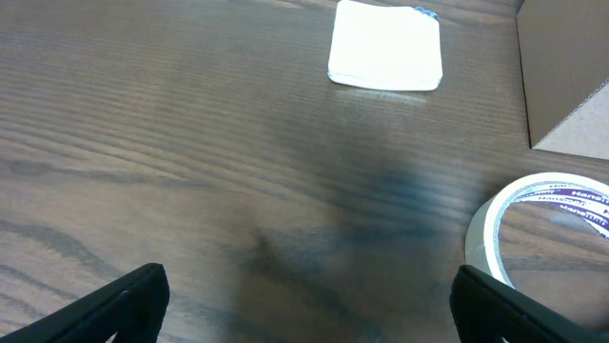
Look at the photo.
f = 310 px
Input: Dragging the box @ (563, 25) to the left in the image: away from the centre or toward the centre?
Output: toward the centre
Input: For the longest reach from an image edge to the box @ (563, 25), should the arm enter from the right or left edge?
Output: left
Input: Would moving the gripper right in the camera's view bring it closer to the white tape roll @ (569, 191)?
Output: yes
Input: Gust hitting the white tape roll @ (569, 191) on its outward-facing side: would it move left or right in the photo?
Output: left
